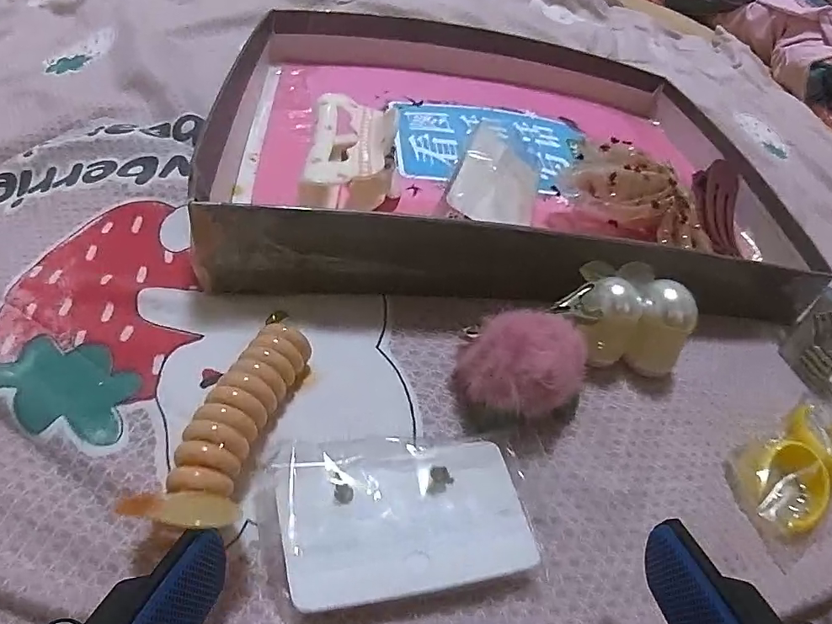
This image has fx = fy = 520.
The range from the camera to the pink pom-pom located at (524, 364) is 14.2 centimetres.
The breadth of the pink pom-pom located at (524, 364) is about 3.6 centimetres.
